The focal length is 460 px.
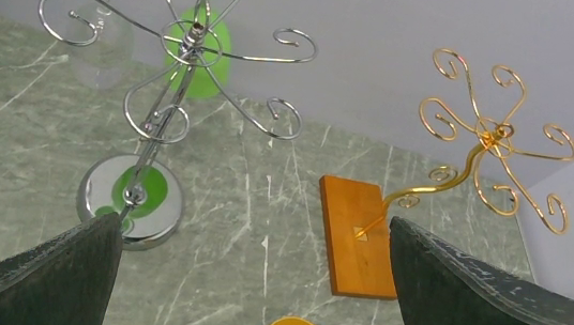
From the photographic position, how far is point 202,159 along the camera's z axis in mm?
751

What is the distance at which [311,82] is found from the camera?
849 mm

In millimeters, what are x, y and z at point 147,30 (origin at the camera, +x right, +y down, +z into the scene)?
(-228, -215, 747)

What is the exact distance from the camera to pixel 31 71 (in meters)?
0.70

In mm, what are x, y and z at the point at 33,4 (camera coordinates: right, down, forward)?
(-399, -249, 714)

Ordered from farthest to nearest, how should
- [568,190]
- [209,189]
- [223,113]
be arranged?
[568,190]
[223,113]
[209,189]

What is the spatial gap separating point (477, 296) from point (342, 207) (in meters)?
0.72

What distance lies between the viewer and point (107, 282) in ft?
0.45

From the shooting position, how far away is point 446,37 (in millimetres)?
764

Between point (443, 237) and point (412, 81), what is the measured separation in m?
0.31

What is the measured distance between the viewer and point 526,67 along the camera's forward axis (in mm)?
809

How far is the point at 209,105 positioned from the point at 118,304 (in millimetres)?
378

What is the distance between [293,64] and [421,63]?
0.22 meters

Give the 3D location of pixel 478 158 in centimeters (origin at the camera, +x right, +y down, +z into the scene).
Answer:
(25.1, -0.5, 61.4)

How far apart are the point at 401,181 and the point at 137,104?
1.728 feet

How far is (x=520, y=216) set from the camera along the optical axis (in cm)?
108.2

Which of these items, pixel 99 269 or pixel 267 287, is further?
pixel 267 287

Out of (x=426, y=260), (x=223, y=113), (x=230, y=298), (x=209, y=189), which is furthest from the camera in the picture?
(x=223, y=113)

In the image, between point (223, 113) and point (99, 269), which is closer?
point (99, 269)

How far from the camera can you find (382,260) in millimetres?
783

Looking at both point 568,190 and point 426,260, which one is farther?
point 568,190

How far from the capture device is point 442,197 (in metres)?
0.97

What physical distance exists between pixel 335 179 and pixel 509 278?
740 millimetres
